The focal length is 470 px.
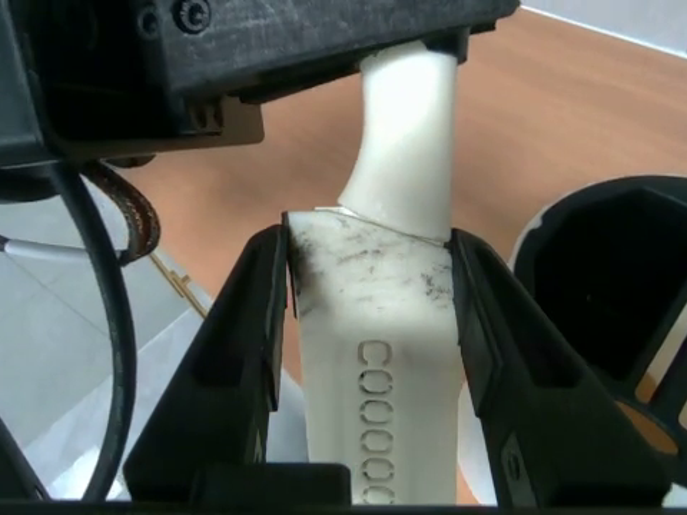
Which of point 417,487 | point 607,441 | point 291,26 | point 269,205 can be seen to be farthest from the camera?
point 269,205

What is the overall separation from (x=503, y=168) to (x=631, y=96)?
0.617 ft

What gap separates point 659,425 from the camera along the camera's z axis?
0.16 m

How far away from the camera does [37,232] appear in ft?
3.06

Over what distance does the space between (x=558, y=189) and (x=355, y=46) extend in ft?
1.40

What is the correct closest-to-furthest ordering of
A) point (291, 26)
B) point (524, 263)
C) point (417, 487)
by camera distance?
point (291, 26) → point (417, 487) → point (524, 263)

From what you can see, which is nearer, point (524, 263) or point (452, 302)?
point (452, 302)

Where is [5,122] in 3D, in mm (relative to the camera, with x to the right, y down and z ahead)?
(-65, -26, 88)

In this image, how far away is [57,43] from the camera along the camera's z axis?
9.1 centimetres

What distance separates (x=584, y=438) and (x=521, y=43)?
2.145ft

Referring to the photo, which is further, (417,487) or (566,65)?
(566,65)

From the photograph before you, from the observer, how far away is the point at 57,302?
104.6cm

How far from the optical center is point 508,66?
1.946 feet

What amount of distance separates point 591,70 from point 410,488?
593 mm

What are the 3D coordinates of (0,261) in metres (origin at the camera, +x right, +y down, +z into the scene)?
(-0.672, 0.007, 0.901)

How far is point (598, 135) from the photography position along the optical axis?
50.9cm

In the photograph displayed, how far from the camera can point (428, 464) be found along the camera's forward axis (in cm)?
13.4

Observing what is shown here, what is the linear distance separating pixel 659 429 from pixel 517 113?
1.479 ft

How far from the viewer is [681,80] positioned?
0.54 metres

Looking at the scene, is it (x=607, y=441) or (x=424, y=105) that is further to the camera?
(x=424, y=105)

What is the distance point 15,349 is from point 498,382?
4.016ft

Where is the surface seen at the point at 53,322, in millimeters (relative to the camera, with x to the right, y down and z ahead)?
(-667, 150, 1064)

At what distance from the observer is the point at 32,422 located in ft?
3.85
